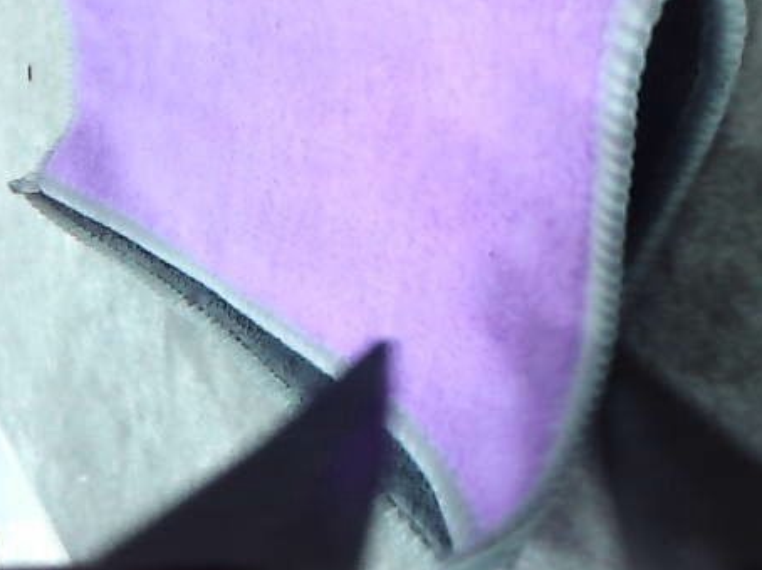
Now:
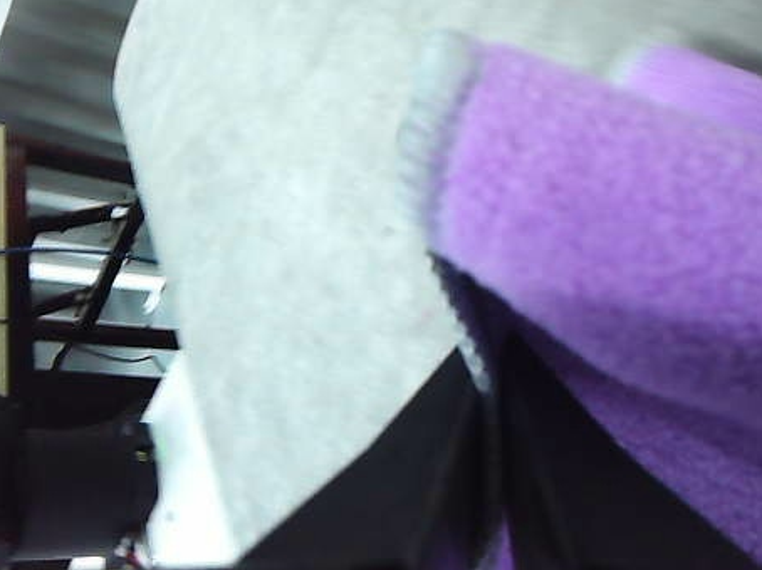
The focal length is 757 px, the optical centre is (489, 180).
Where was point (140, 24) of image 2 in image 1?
out of view
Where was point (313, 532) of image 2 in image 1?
on the gripper
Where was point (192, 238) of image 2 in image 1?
out of view
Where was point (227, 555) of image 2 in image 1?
[15, 464]
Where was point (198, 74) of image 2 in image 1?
out of view
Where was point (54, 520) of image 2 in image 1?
out of view
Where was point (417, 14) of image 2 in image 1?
out of view
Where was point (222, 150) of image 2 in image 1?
out of view
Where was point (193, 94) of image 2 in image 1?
out of view
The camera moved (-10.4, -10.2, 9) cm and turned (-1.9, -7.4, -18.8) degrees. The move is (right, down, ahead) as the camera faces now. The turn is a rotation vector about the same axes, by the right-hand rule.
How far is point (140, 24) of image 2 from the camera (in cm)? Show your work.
Same point in image 1: out of view, so can't triangulate
Depth ~ 62.1 cm
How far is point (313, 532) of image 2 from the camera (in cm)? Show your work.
Same point in image 1: it moves with the camera, so can't triangulate
Depth ~ 7.2 cm
